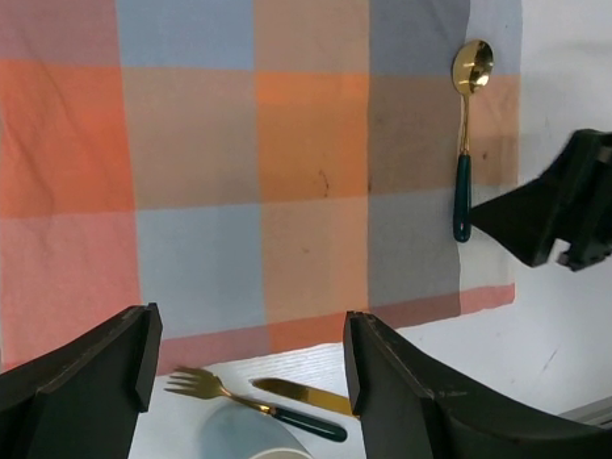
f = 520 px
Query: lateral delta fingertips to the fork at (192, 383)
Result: Left by 0.060 m
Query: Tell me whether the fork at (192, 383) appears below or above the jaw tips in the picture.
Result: Below
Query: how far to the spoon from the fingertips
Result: 0.421 m
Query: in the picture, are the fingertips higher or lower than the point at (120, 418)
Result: Higher
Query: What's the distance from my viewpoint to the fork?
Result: 0.433 m
